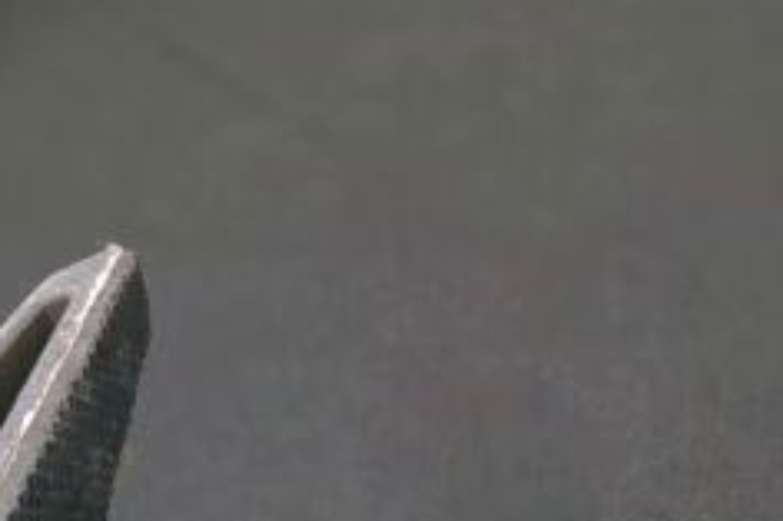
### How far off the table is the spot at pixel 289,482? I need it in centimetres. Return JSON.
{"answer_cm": 0.0}

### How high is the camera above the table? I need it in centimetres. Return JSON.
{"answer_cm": 30.1}

